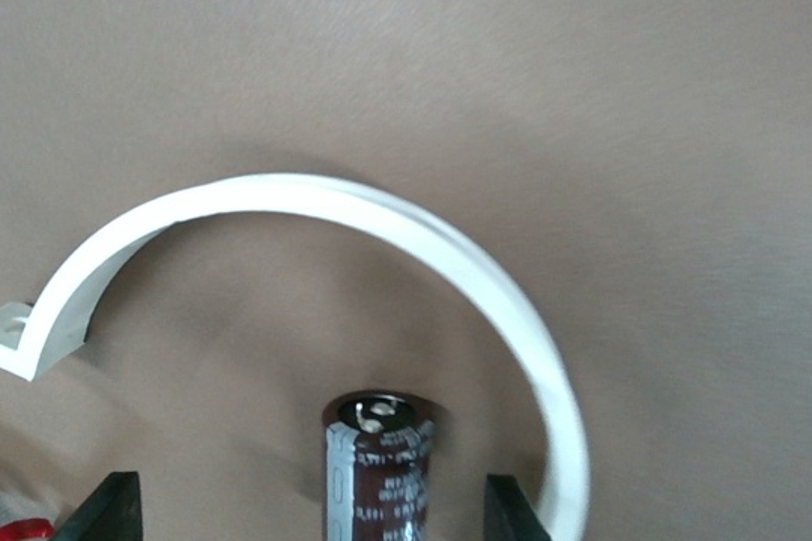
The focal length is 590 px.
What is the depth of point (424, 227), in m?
0.14
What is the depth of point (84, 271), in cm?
15.6
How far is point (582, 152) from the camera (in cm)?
14.3
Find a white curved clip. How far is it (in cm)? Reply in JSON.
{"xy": [18, 338], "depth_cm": 16.9}
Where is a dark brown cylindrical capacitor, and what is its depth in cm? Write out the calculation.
Position in the image: (379, 433)
Edges: (327, 489), (426, 489)
Span in pixels = 426 - 327 = 99 px
Physical span ~ 2.6 cm
Distance from the camera = focal length * physical span / span in pixels = 590 * 2.6 / 99 = 15.5 cm
